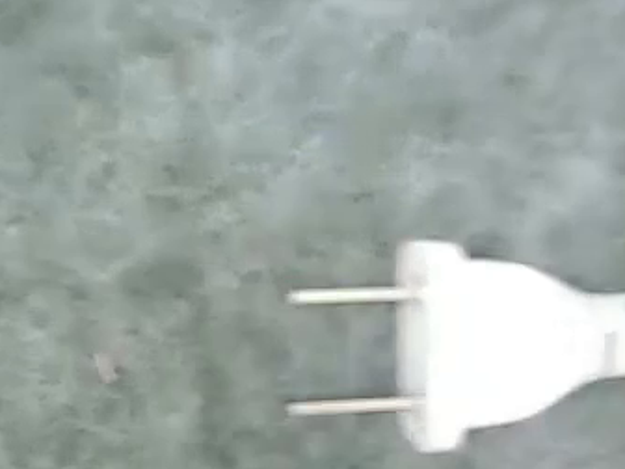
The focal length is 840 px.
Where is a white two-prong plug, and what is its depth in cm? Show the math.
Pixel: (497, 339)
Edge pixels: (482, 427), (517, 265)
Span in pixels = √((517 − 482)² + (427 − 265)²) = 166 px
Actual span ≈ 2.2 cm
Depth = focal length × actual span / span in pixels = 840 × 2.2 / 166 = 11.1 cm
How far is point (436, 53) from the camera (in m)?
0.095
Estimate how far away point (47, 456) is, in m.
0.111
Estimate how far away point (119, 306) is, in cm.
10.4
